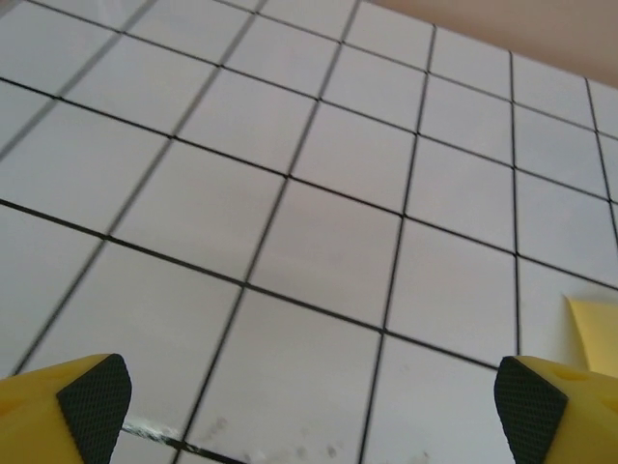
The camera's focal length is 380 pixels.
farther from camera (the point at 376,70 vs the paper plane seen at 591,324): the point at 376,70
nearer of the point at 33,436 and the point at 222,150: the point at 33,436
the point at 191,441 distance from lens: 209 mm
